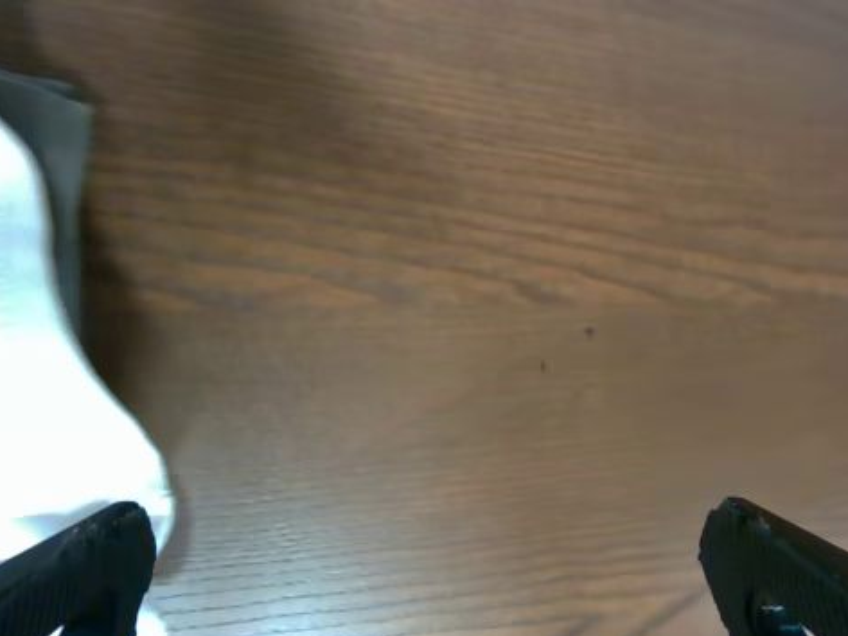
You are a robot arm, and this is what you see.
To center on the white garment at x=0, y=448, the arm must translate left.
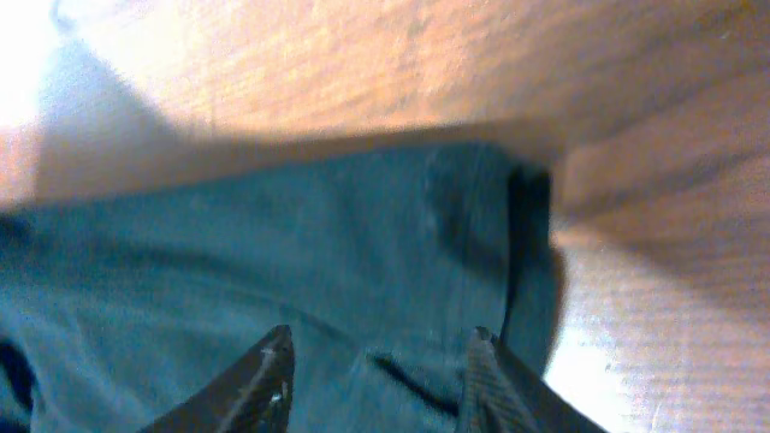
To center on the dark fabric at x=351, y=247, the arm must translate left.
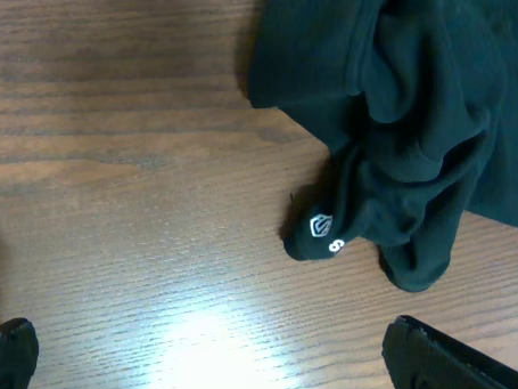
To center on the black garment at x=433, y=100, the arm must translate right.
